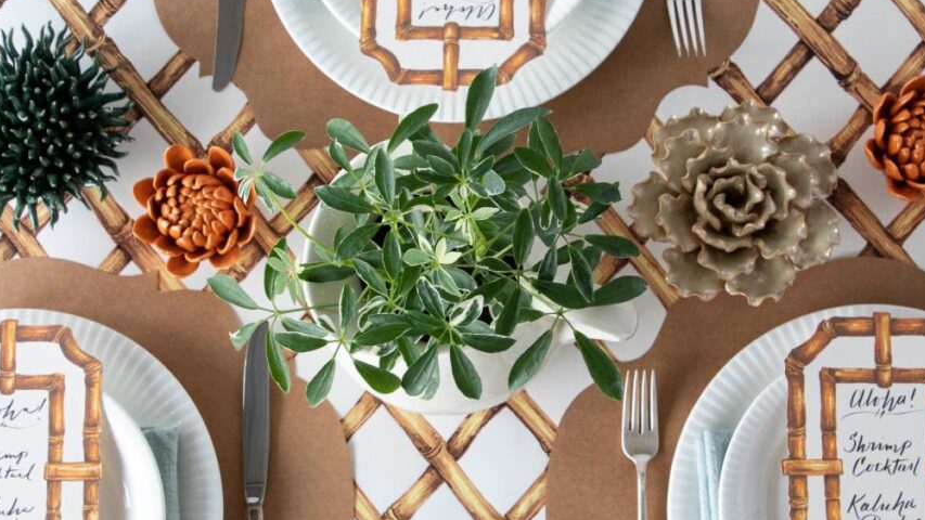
Need depth of the white dinner plate near column 564, row 39 from the camera. In m, please. Digits only.

1.105

Depth of the white ceramic planter from the viewer (m)? Digits only.

1.009

Range to the brown kraft paper placemat near column 576, row 107 (m)? Digits only.

1.126

